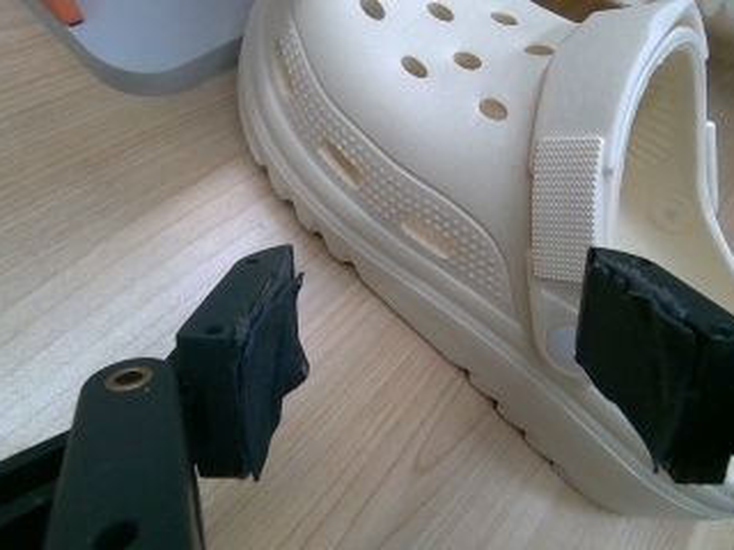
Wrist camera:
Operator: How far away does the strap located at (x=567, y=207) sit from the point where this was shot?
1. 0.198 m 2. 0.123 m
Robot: 2
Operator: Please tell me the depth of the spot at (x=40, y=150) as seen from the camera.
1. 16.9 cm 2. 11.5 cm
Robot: 1
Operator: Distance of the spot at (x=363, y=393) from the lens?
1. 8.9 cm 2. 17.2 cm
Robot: 2
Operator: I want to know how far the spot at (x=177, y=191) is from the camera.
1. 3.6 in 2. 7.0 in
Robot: 2
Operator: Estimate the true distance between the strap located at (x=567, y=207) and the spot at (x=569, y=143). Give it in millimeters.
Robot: 16 mm.
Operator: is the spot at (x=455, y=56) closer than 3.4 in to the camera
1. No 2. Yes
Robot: 1
